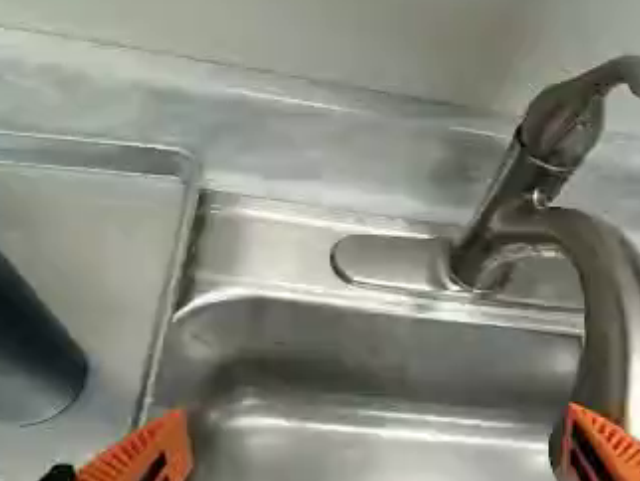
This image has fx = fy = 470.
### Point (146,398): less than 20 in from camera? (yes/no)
Yes

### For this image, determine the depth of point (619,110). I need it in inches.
16 in

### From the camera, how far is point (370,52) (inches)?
16 in

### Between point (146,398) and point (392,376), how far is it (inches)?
10 in

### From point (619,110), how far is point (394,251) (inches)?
9 in

